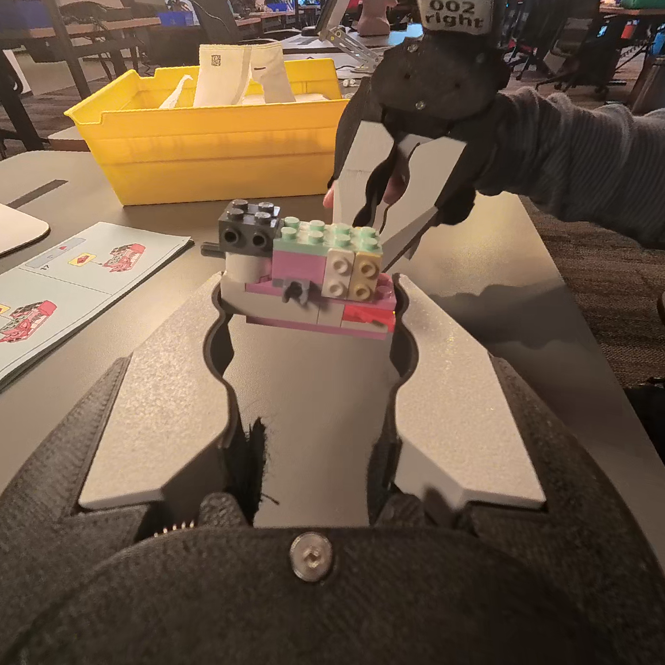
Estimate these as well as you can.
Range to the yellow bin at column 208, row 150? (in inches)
It's roughly 14.0 inches from the lens.
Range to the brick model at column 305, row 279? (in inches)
It's roughly 4.2 inches from the lens.
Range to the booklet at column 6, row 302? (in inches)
It's roughly 10.6 inches from the lens.
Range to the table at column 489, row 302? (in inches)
It's roughly 10.8 inches from the lens.
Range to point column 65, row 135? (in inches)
It's roughly 23.0 inches from the lens.
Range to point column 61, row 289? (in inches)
It's roughly 11.0 inches from the lens.
